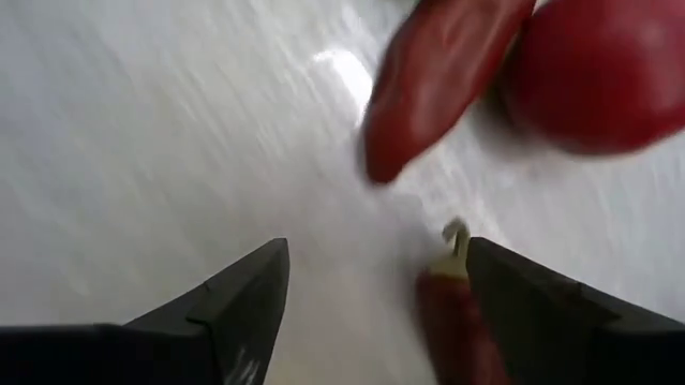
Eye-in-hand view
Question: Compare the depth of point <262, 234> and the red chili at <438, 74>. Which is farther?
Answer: point <262, 234>

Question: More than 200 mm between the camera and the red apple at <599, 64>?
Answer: no

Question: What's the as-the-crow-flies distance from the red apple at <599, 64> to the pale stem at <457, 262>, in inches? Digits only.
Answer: 3.5

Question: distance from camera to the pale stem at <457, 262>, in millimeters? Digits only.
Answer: 147

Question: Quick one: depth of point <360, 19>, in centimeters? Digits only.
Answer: 15.2

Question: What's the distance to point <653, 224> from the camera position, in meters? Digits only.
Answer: 0.172

